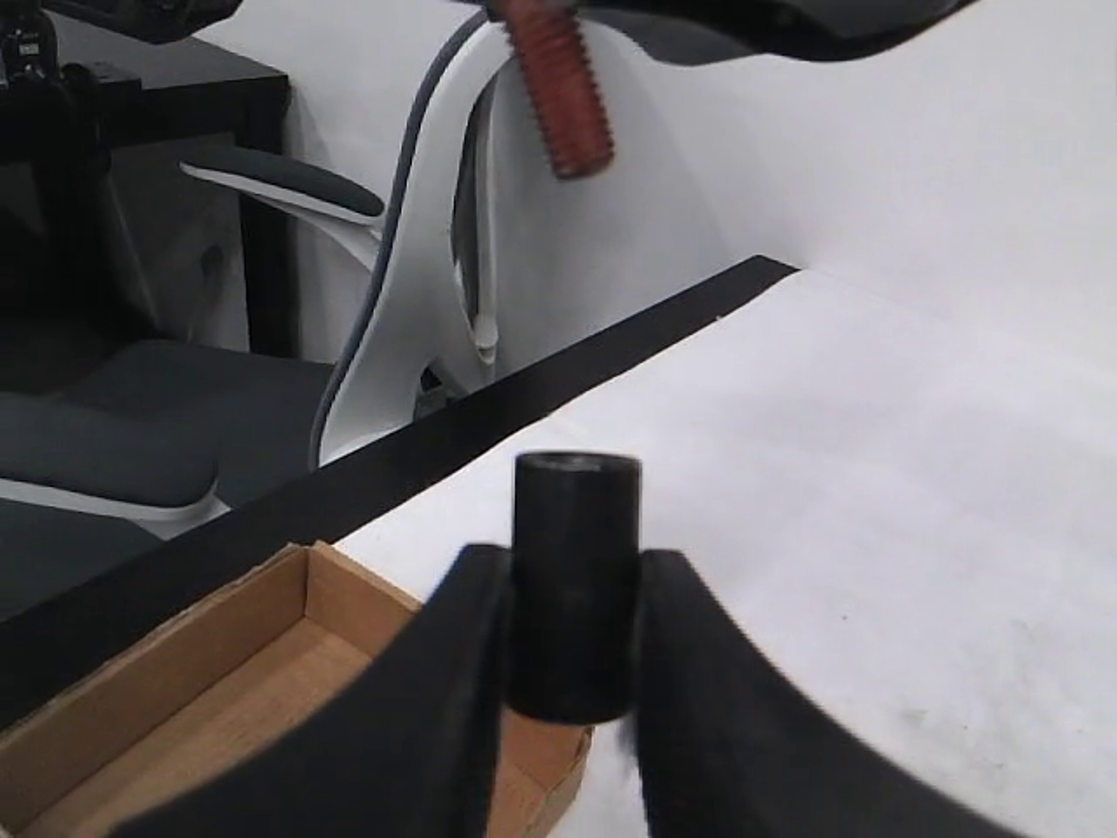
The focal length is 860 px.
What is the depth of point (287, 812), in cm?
6.0
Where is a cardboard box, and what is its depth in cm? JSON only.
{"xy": [168, 673], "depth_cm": 33.7}
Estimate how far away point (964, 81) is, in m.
0.668
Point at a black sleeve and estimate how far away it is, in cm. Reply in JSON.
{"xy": [576, 570], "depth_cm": 10.5}
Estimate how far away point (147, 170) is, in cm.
144.5
